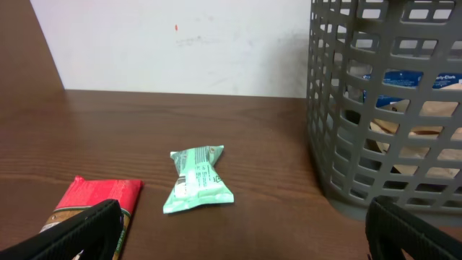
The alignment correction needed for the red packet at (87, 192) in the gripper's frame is 18.5 cm to the left and 13.1 cm down.
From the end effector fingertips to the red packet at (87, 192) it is 27.8 cm.
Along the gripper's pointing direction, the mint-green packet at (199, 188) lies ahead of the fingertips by 16.4 cm.
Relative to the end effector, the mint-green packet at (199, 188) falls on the left.
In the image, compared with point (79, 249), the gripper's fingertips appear higher.
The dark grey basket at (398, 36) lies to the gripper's right.
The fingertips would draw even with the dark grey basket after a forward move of 10.7 cm.
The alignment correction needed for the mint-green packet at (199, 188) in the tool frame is 4.1 cm to the left and 12.5 cm down.
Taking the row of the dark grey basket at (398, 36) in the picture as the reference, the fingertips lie below it.
